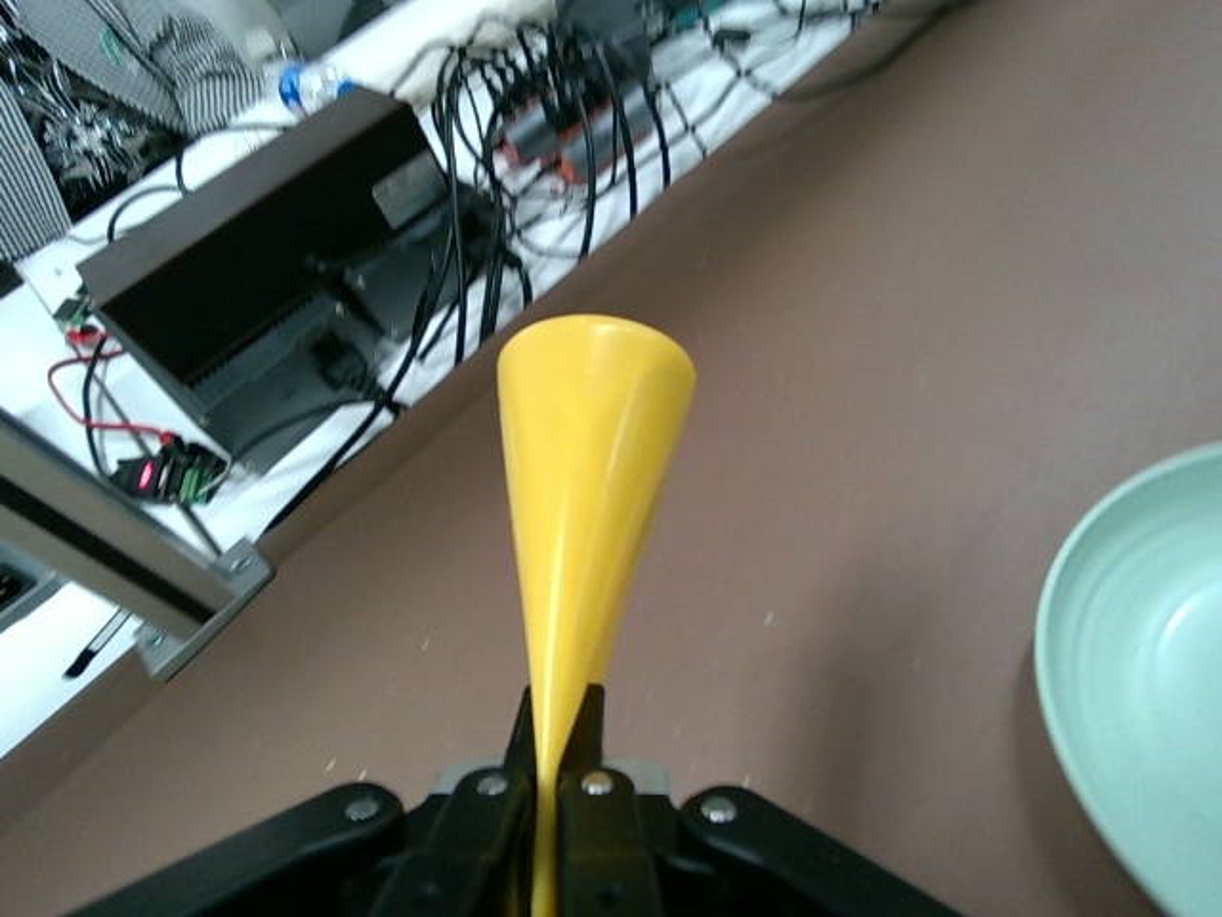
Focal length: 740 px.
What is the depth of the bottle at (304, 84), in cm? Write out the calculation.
Actual span: about 7.0 cm
Edges: (281, 99), (333, 67)
Span in pixels = sqrt((333 - 281)^2 + (99 - 67)^2) = 61 px
Distance from the camera = focal length * actual span / span in pixels = 740 * 7.0 / 61 = 84.9 cm
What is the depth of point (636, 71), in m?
0.626
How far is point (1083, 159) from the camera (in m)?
0.434
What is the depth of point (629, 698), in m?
0.320
